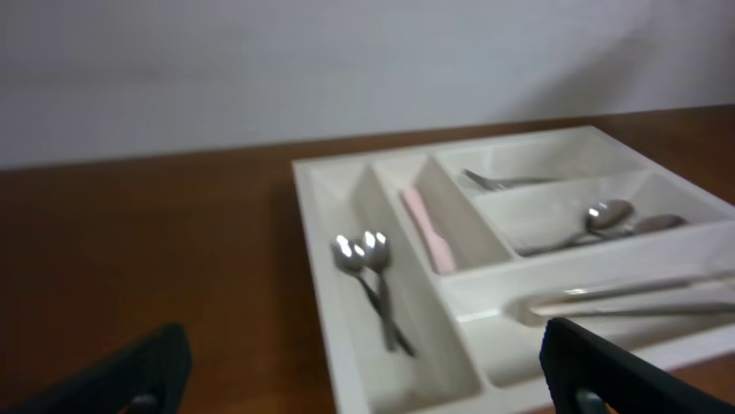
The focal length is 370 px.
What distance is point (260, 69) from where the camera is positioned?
546 mm

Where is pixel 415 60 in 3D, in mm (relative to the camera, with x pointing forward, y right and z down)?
(586, 74, -232)

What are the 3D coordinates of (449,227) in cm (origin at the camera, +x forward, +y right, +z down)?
(41.4, 9.0, 2.1)

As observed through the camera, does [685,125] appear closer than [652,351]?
No

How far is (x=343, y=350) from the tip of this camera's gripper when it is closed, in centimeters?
17.0

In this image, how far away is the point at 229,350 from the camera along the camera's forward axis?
0.306 meters

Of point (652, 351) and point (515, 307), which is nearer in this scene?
point (652, 351)

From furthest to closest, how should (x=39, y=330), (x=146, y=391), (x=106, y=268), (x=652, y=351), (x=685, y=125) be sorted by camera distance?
(x=685, y=125) > (x=106, y=268) > (x=39, y=330) > (x=652, y=351) > (x=146, y=391)

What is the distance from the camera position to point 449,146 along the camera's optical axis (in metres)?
0.486

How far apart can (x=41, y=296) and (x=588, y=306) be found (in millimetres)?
508

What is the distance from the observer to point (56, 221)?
44.4 centimetres

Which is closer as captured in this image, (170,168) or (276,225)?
(276,225)

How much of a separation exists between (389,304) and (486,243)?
0.110 meters

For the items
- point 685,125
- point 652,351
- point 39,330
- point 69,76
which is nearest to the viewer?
point 652,351

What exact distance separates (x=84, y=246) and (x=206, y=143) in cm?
24.0

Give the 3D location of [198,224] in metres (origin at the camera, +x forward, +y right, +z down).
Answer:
(0.440, -0.201, 0.020)

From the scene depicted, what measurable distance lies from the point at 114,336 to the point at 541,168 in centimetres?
53.1

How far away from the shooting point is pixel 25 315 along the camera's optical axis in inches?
13.15

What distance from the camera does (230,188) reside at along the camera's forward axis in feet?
1.647

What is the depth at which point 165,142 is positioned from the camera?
0.575 meters

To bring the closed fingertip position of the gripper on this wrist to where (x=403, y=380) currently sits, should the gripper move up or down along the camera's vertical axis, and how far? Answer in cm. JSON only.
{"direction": "down", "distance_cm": 9.7}

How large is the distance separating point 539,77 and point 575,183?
30.0 cm

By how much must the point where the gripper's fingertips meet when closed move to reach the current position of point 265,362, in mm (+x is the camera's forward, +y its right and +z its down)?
(202, -81, 90)

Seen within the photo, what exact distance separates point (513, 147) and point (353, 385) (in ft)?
1.262

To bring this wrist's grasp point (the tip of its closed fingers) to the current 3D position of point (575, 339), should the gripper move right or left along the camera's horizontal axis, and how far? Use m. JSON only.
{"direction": "right", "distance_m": 0.046}

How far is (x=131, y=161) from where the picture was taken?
562 mm

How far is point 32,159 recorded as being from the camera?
547 mm
